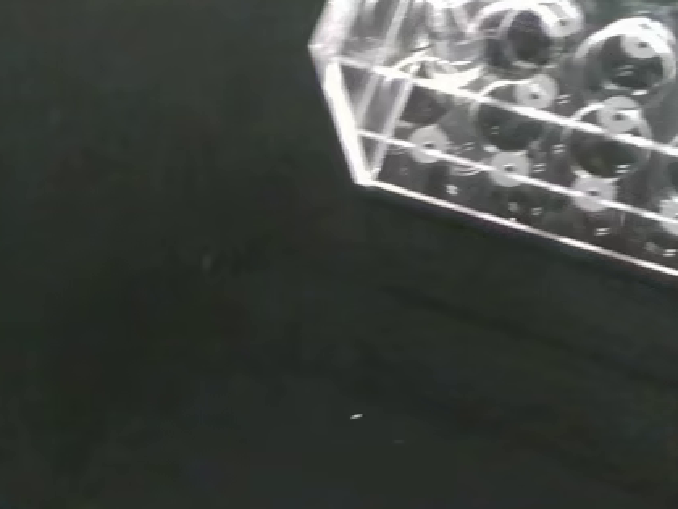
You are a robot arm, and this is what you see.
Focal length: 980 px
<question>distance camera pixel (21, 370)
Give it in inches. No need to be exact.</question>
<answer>12</answer>
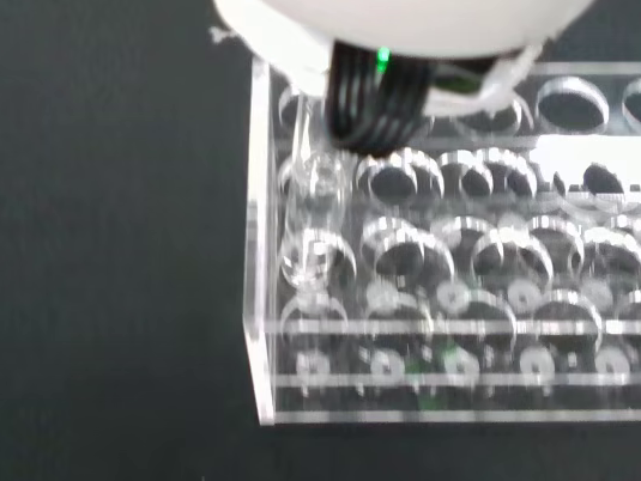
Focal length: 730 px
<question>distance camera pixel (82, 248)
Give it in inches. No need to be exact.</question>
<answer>11</answer>
